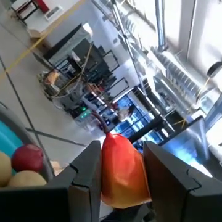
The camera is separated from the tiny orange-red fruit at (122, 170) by 0.09 meters.
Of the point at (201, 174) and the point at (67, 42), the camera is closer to the point at (201, 174).
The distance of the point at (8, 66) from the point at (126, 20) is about 3.38 meters.
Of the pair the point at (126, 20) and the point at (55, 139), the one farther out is the point at (126, 20).
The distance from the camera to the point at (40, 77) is 4.72 meters.
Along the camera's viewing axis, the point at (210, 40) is 3.38 meters out.
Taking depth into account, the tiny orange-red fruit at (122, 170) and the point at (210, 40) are 3.87 meters apart.
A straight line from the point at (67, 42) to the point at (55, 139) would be 3.88 meters long.
